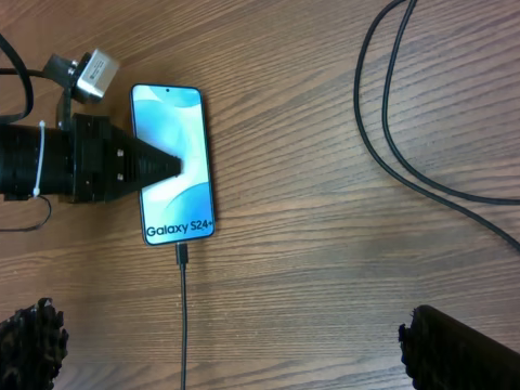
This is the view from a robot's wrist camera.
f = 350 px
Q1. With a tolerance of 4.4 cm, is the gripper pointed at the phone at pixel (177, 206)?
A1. No.

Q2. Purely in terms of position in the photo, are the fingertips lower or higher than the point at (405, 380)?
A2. The fingertips are higher in the photo.

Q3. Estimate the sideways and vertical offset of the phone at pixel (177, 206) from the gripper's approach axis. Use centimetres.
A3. Move the gripper 6.4 cm left and 8.5 cm down.

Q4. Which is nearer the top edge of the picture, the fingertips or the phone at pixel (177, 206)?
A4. The phone at pixel (177, 206) is nearer the top of the picture than the fingertips.

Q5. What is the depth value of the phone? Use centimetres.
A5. Looks like 34.8 cm.

